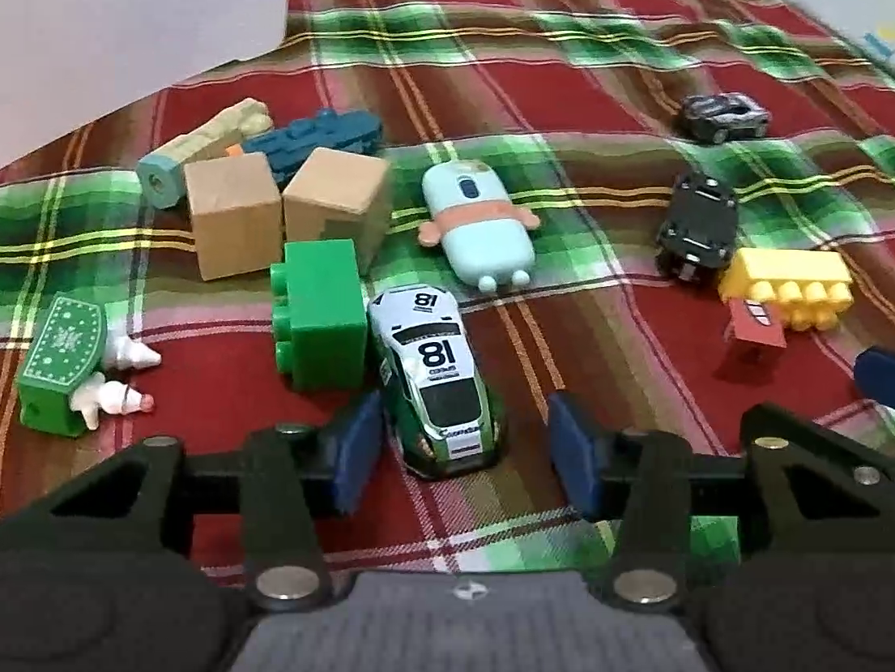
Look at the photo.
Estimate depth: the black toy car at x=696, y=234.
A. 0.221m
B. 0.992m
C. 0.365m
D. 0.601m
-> A
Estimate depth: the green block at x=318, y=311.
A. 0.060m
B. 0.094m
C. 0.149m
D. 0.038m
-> C
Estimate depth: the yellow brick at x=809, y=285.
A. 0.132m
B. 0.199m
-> B
